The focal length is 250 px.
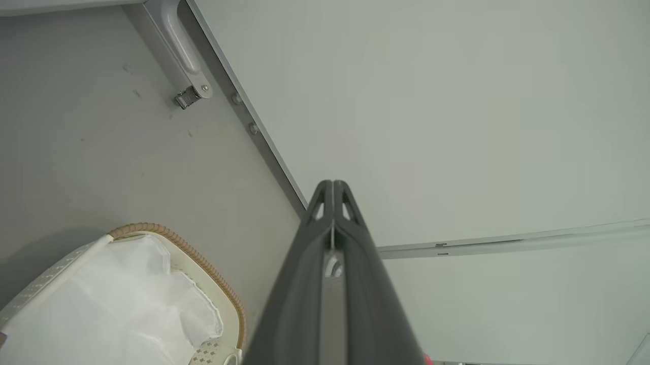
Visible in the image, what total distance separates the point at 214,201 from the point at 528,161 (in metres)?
0.770

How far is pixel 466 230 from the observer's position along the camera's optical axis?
2.543ft

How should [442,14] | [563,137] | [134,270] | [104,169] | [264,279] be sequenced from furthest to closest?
[264,279]
[563,137]
[442,14]
[104,169]
[134,270]

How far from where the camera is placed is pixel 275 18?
540mm

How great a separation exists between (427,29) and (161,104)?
575mm

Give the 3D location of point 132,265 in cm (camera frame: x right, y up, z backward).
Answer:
(-28.1, -13.3, -34.8)

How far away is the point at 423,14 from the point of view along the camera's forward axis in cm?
47.7

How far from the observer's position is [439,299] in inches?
39.40

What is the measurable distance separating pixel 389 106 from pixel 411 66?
101 millimetres

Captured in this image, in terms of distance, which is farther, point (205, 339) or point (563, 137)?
point (563, 137)

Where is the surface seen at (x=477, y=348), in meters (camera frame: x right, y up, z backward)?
(0.725, -0.838, -1.151)

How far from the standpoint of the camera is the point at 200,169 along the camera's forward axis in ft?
1.905

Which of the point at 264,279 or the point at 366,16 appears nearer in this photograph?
the point at 366,16

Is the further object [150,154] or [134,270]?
[150,154]

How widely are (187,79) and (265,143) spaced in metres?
0.323

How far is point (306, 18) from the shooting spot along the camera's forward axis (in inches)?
20.75

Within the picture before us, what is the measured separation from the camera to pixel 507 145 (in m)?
0.583

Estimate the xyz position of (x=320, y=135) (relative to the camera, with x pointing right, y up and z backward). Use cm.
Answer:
(-1.4, 10.8, -68.8)

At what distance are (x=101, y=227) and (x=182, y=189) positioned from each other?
0.532 ft

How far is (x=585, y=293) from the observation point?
799mm

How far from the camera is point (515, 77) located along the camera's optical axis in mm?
494

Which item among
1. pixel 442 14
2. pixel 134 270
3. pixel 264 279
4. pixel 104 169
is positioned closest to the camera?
pixel 134 270

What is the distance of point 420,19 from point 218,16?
44.6cm
